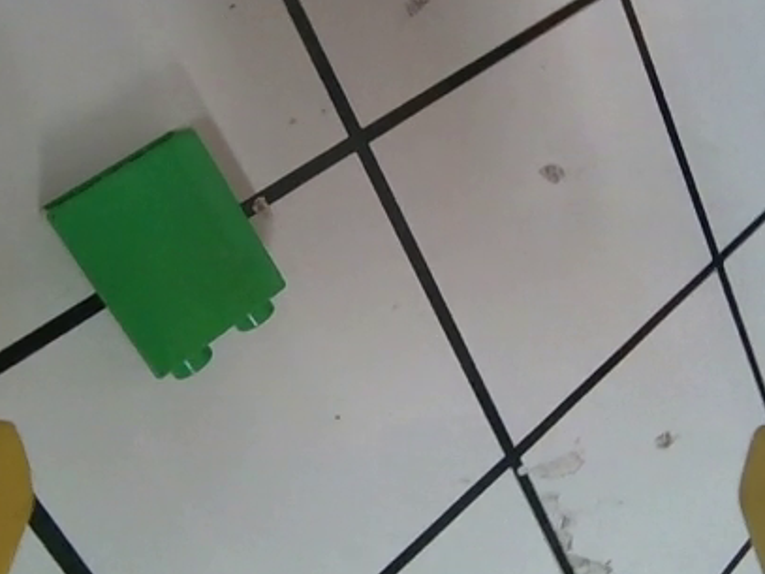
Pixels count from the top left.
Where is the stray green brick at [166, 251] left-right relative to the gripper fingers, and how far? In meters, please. Looks like 0.042 m left.
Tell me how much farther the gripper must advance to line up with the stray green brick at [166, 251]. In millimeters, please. The stray green brick at [166, 251]: 54 mm.
